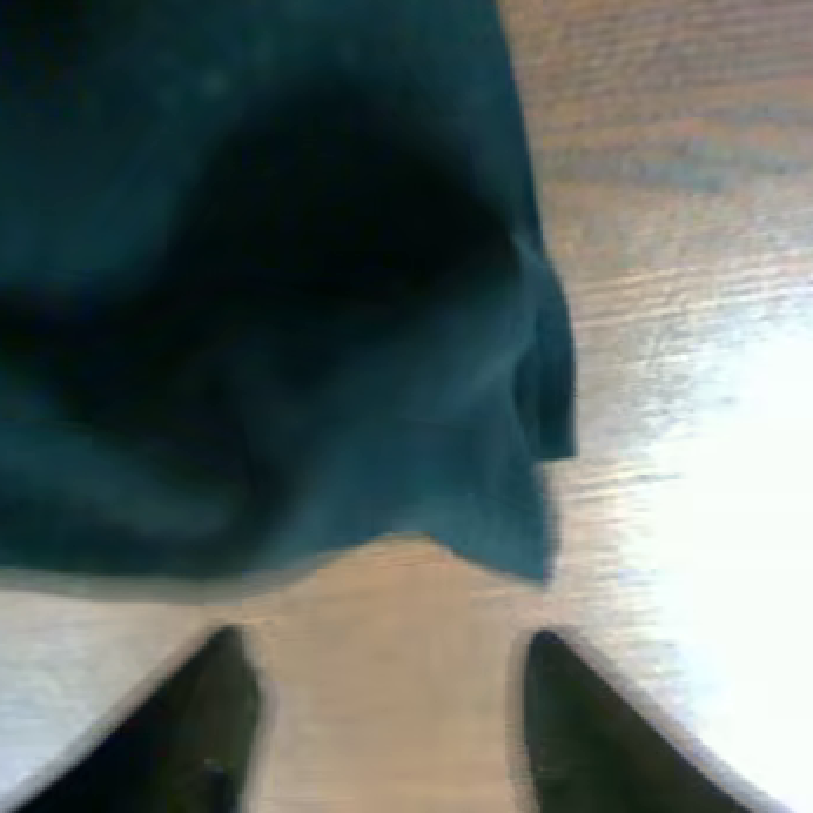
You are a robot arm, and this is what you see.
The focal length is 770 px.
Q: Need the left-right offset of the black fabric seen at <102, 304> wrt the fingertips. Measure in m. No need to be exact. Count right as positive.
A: -0.08
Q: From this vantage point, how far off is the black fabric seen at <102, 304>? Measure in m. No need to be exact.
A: 0.20
